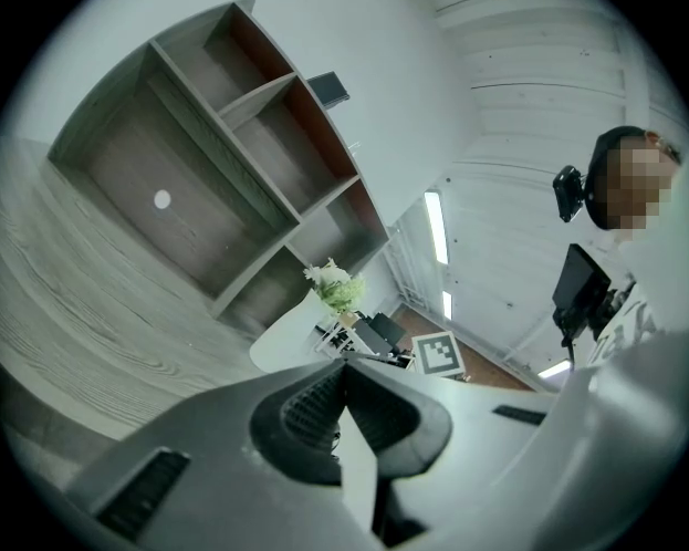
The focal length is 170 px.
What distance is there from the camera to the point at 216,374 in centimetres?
23.7

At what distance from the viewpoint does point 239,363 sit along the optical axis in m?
0.314

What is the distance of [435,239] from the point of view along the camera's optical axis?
6.612 feet

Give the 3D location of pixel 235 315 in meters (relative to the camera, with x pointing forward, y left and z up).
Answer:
(0.456, 0.339, -0.124)

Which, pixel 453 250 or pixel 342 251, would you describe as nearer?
pixel 342 251

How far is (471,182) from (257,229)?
2125mm

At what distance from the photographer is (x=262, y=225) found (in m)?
0.457

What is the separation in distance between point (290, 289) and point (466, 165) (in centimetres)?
205.7

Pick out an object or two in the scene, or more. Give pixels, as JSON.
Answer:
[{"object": "tabletop", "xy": [61, 283]}]

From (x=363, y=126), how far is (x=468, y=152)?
1.535m

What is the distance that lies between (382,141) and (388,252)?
11.843 feet

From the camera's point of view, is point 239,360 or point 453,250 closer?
point 239,360

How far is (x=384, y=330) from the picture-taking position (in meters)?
2.528

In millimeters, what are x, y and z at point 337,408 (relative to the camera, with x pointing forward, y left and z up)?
(93, 5, -89)

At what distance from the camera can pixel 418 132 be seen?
0.622 meters

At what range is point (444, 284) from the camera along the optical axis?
3359 millimetres

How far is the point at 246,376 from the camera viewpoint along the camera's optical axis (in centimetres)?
29.8

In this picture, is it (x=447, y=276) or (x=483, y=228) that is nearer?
(x=483, y=228)
